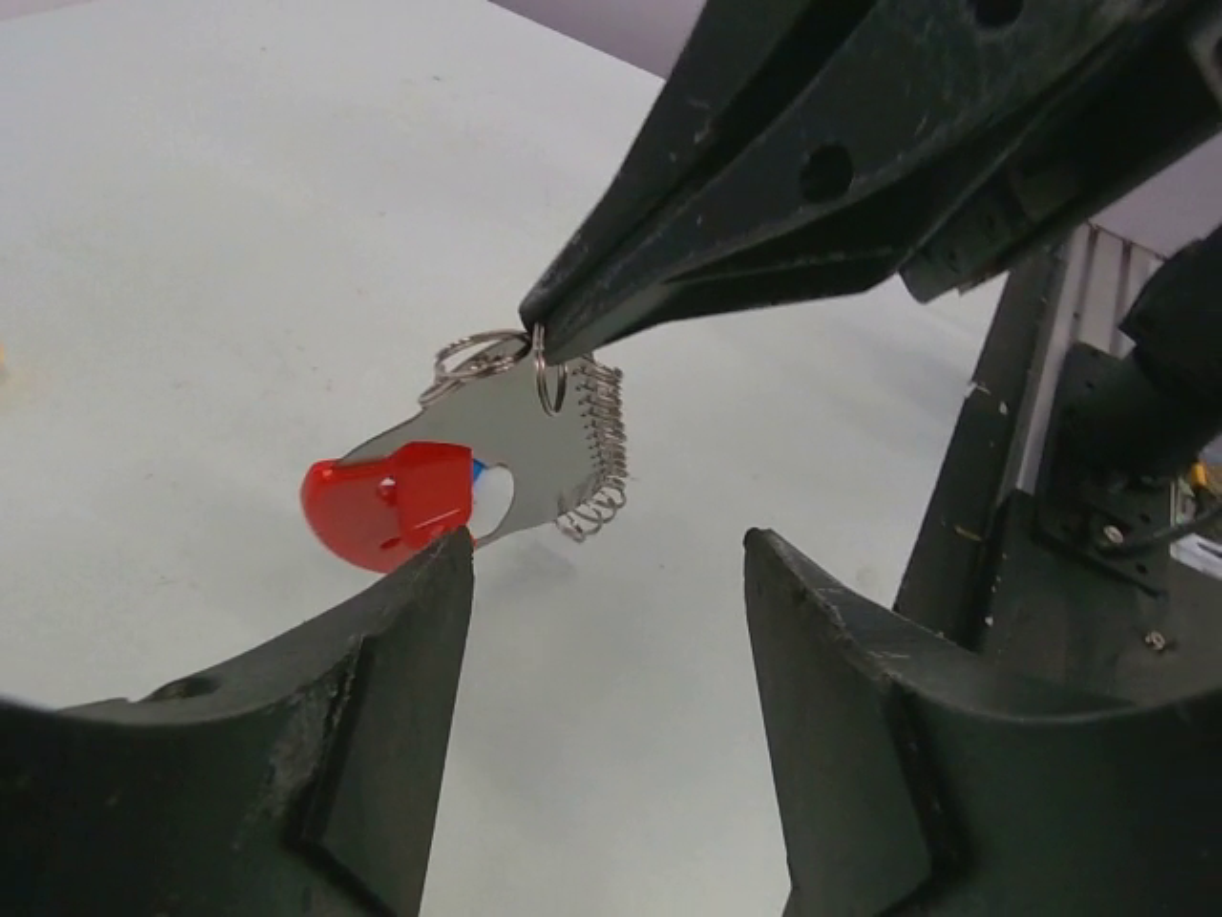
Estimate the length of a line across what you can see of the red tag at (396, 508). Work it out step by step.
Real span ≈ 4.2 cm
Opposite edges: (310, 525), (472, 494)
Span in pixels = √((472 - 310)² + (525 - 494)²) = 165 px
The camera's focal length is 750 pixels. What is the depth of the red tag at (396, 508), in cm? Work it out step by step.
Distance = focal length × real span / span in pixels = 750 × 4.2 / 165 = 19.1 cm
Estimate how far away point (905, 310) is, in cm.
51.5
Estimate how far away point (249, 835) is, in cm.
6.2
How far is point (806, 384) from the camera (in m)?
0.440
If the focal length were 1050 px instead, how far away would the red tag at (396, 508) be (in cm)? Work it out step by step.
Distance = focal length × real span / span in pixels = 1050 × 4.2 / 165 = 26.7 cm
